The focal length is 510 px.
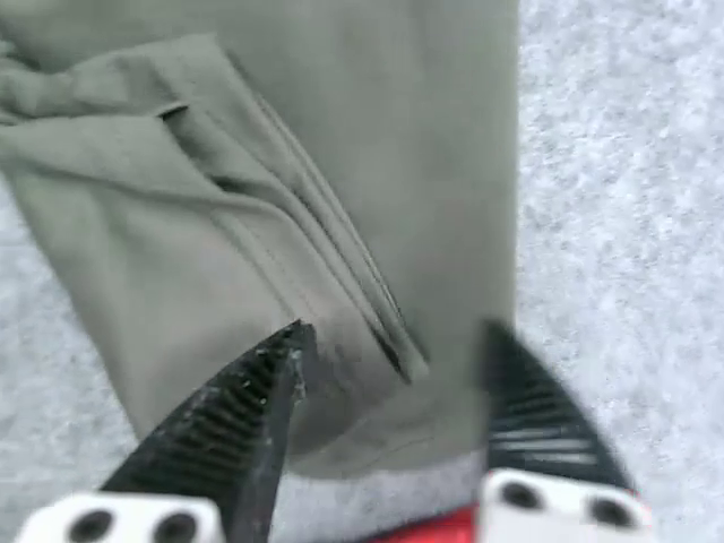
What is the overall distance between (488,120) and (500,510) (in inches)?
4.47

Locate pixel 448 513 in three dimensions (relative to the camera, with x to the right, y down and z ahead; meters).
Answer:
(0.042, 0.111, 0.231)

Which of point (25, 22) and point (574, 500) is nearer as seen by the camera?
point (574, 500)

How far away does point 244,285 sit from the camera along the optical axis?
0.508 ft

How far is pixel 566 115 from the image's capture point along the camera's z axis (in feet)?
0.513

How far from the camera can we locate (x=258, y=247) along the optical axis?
15.2 cm

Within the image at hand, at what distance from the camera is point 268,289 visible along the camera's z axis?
0.514ft

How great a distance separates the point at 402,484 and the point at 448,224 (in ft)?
0.404

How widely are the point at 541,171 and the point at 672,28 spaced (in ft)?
0.174

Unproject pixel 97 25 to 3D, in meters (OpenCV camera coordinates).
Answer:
(-0.063, -0.058, 0.126)

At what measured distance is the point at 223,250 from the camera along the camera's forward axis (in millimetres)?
151

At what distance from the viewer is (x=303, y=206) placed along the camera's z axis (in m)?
0.151

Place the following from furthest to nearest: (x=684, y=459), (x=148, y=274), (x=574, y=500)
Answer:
(x=684, y=459) → (x=148, y=274) → (x=574, y=500)

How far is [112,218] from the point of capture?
143 millimetres

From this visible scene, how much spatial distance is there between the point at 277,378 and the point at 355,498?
0.136 m

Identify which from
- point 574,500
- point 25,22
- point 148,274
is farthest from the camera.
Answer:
point 148,274

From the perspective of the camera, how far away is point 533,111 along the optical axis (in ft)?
0.505

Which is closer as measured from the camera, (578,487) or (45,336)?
(578,487)

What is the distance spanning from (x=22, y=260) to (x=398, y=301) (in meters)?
0.113

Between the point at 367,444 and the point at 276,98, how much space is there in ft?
0.415

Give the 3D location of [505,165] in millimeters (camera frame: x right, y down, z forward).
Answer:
(46, -31, 160)

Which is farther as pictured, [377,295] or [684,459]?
[684,459]

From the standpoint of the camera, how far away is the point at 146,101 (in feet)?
0.441
